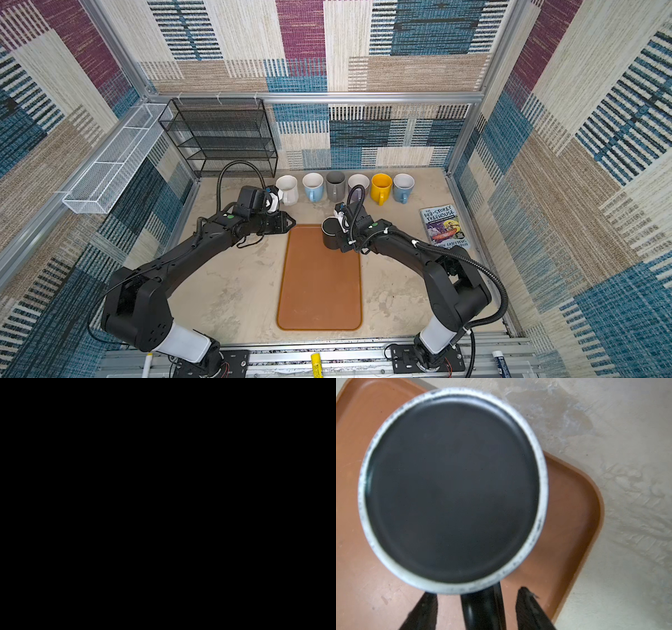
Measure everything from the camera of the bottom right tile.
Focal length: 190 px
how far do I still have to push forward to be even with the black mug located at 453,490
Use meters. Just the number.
0.009
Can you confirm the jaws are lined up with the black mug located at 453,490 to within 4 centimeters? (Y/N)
N
